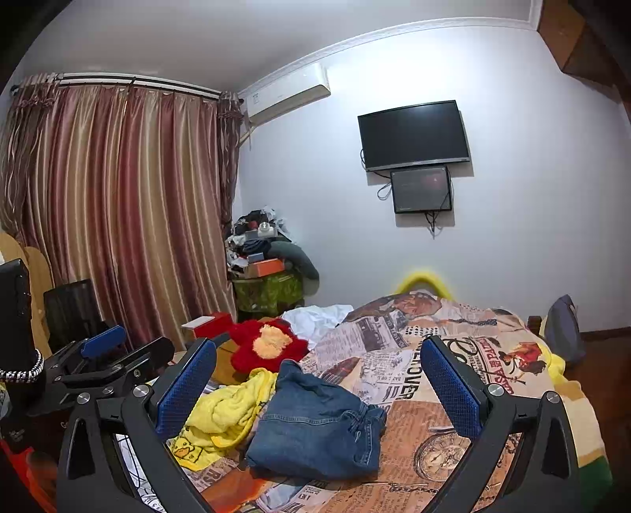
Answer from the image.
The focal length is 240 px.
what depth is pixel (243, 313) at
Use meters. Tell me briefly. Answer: Roughly 2.02 metres from the viewpoint.
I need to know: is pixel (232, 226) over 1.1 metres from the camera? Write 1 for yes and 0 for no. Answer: 1
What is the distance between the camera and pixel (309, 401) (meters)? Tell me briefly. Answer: Pixel (309, 401) sits about 0.48 metres away.
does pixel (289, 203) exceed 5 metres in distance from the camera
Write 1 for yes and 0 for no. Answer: 0
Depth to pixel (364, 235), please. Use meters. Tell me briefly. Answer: It's about 1.81 metres away.
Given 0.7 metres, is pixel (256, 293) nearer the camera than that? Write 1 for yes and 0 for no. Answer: 0
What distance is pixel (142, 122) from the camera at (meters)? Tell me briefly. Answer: That's 1.33 metres.
